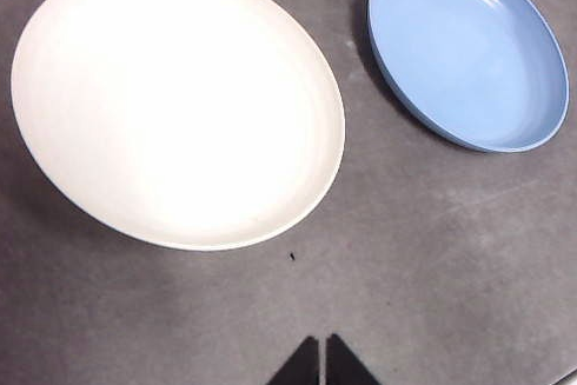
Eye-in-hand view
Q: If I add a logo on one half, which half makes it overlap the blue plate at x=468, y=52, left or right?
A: right
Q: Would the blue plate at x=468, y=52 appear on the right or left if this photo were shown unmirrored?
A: right
